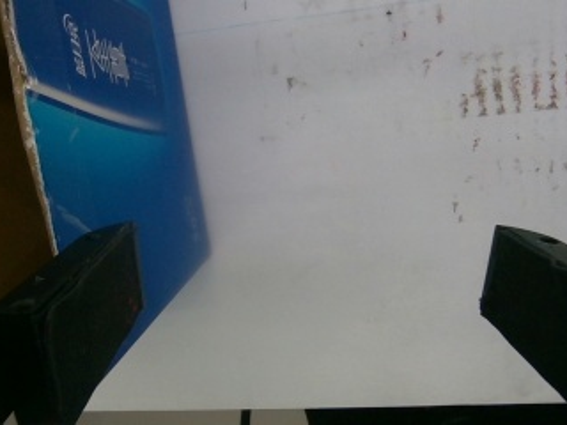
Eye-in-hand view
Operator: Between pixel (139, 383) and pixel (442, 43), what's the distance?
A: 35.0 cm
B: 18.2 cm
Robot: A: 35.0 cm
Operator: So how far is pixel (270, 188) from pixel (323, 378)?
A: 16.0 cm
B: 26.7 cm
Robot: A: 16.0 cm
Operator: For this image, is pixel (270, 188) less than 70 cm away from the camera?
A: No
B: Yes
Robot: B: Yes
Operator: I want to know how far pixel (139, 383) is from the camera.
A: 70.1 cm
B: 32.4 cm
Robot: B: 32.4 cm
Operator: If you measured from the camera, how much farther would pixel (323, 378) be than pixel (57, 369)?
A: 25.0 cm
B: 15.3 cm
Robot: A: 25.0 cm
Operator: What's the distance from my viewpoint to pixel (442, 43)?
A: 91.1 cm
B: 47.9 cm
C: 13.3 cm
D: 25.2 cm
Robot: D: 25.2 cm
